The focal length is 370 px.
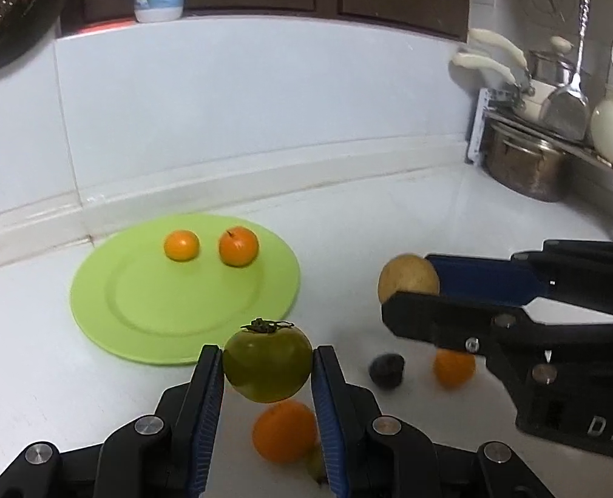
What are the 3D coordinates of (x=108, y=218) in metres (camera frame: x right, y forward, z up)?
(-0.240, 0.409, 0.039)

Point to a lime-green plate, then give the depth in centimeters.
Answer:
(149,310), 30.9 centimeters

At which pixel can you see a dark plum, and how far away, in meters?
(386, 369), 0.256 meters

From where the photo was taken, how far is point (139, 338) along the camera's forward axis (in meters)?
0.270

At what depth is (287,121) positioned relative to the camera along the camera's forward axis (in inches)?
19.43

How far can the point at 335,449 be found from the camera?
0.078m

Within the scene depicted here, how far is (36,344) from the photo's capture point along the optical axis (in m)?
0.260

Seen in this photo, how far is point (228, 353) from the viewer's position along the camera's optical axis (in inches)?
4.55

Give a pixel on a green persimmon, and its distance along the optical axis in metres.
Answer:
(267, 363), 0.111 metres

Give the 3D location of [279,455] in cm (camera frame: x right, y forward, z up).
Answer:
(-1.3, 19.4, -12.1)

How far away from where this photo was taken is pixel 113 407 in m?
0.226

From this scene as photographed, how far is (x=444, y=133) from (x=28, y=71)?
27.26 inches

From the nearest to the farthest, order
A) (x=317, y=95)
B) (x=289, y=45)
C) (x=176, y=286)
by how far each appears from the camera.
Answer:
(x=176, y=286) → (x=289, y=45) → (x=317, y=95)

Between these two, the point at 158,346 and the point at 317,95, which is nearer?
the point at 158,346

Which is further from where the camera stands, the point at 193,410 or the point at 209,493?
the point at 209,493

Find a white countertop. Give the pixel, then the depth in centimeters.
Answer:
(28,395), 21.5 centimeters

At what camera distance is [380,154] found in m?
0.598

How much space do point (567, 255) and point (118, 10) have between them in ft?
1.647

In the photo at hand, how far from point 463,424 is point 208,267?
0.277 meters

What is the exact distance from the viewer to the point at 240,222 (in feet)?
1.366

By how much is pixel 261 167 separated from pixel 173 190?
0.125 m
